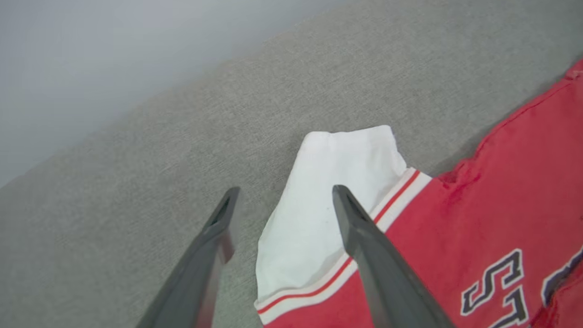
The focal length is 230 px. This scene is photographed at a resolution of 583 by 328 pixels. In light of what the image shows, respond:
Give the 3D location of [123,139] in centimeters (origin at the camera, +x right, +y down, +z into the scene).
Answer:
(-17.8, -2.6, 23.4)

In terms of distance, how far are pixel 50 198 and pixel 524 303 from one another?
468 mm

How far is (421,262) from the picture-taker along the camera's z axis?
199 millimetres

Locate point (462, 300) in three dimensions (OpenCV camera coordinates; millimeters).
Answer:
(149, 119, 195)

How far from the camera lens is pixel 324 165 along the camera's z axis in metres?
0.21

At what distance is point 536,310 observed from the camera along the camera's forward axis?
0.20m

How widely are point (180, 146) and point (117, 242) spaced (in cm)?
10.7

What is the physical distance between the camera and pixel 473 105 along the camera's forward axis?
248 millimetres

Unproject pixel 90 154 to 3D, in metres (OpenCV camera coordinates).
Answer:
(-0.210, -0.010, 0.229)

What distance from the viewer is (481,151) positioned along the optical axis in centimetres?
22.8

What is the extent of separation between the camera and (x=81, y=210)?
8.57 inches

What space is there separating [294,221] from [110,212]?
0.592 ft

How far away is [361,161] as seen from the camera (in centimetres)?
21.4

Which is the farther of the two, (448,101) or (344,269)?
(448,101)

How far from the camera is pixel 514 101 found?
0.827 ft

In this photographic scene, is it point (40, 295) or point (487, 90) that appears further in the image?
point (487, 90)

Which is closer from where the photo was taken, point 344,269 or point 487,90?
point 344,269

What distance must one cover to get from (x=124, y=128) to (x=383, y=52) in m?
0.31

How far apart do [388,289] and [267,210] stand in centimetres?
16.2

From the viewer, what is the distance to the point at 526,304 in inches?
7.70

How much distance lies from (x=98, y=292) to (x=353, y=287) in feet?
0.74
